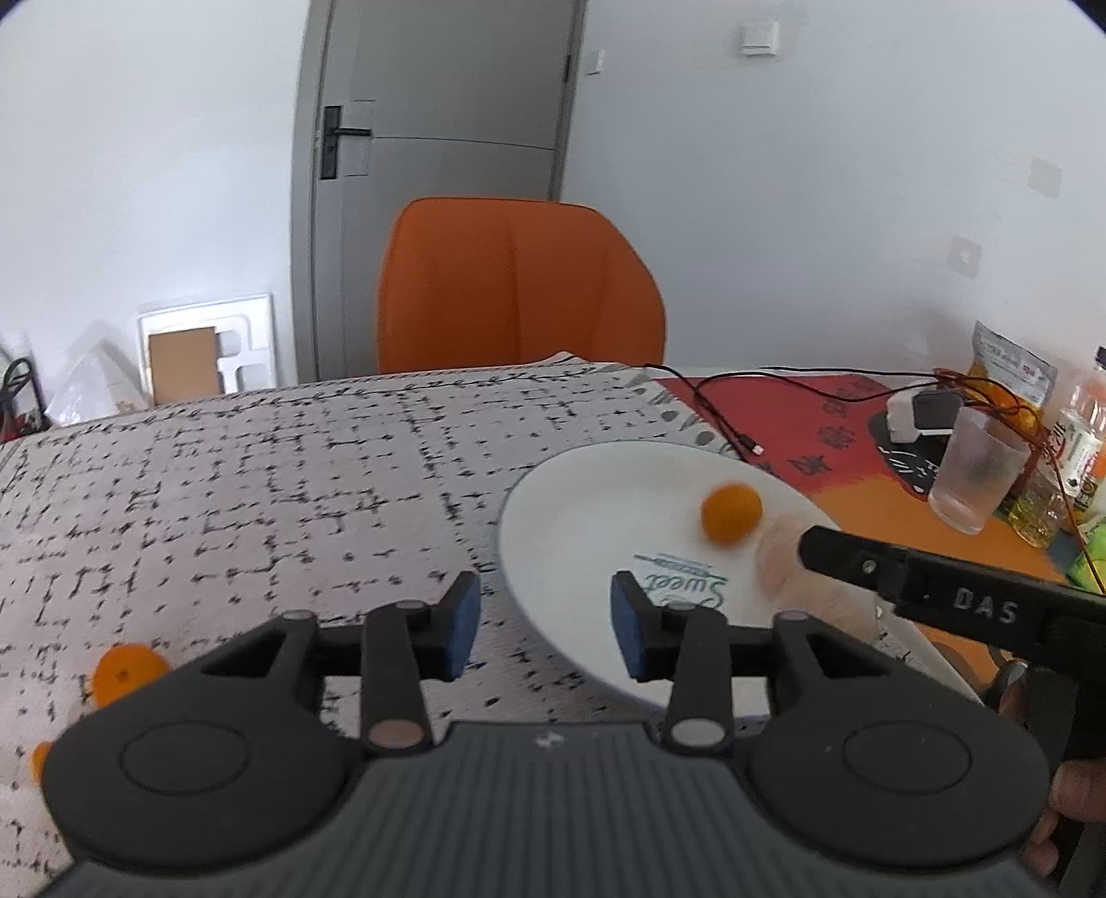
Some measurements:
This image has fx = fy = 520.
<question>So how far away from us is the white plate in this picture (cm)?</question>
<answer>30.6 centimetres.</answer>
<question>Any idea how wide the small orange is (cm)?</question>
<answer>4.2 centimetres.</answer>
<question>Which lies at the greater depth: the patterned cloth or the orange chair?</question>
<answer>The orange chair.</answer>
